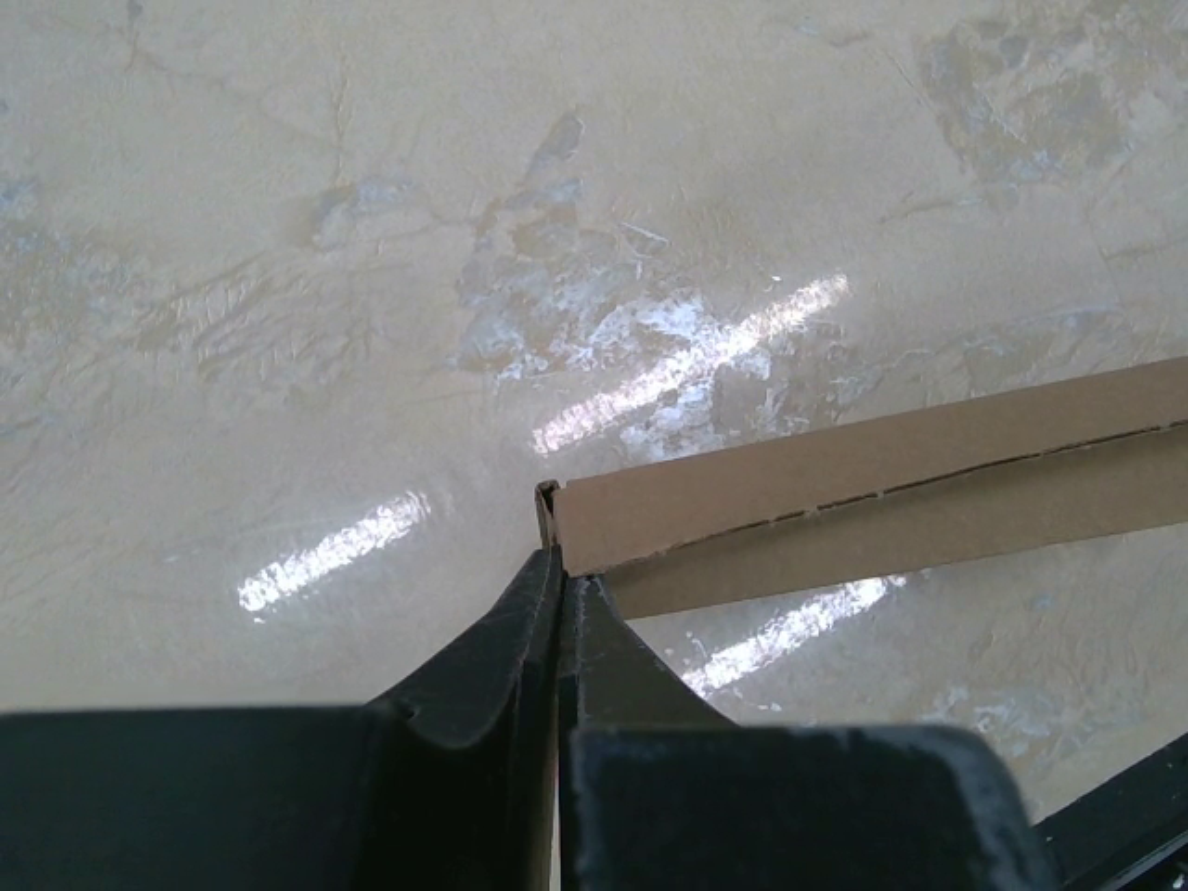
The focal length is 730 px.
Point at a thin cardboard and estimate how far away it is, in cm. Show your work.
Position in the image: (1073, 459)
Edges: (861, 421), (892, 573)
Apparent size = √((892 − 861)² + (573 − 421)²) = 155 px
Physical size ≈ 3.3 cm
Depth = focal length × physical size ÷ apparent size = 730 × 3.3 ÷ 155 = 15.5 cm
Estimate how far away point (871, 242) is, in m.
0.297
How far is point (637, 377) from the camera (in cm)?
28.9
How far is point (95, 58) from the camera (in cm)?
29.7
